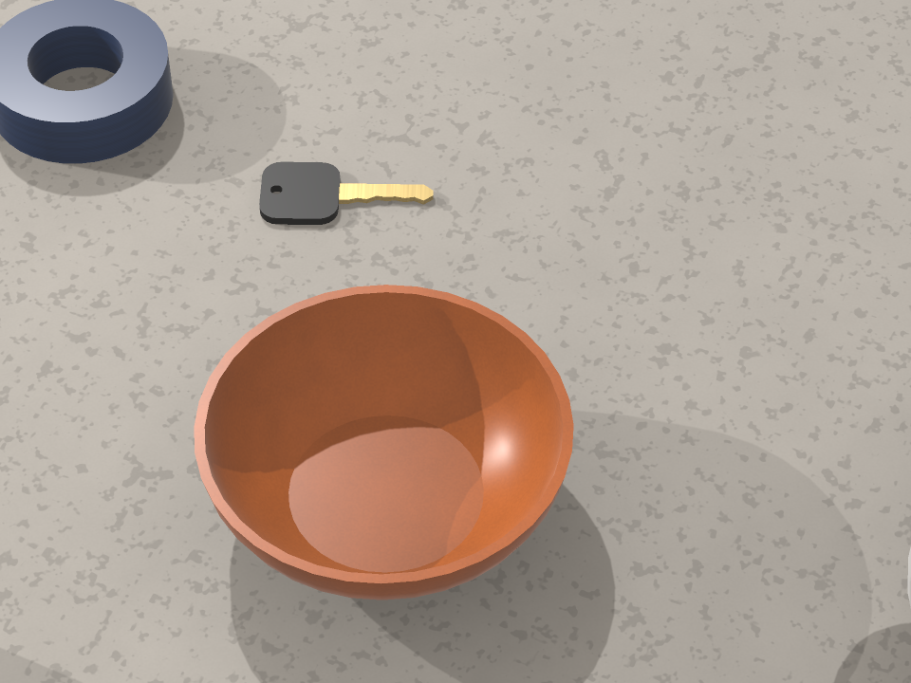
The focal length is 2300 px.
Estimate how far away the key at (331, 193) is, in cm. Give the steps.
Actual span ≈ 5.6 cm
Edge pixels: (260, 193), (432, 193)
Span in pixels = 432 - 260 = 172 px
Depth = focal length × actual span / span in pixels = 2300 × 5.6 / 172 = 74.9 cm
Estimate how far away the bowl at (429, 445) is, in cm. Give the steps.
Actual span ≈ 10.6 cm
Edge pixels: (194, 429), (570, 455)
Span in pixels = √((570 - 194)² + (455 - 429)²) = 377 px
Depth = focal length × actual span / span in pixels = 2300 × 10.6 / 377 = 64.7 cm
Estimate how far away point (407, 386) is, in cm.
69.1
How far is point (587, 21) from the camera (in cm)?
81.1
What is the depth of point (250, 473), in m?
0.666
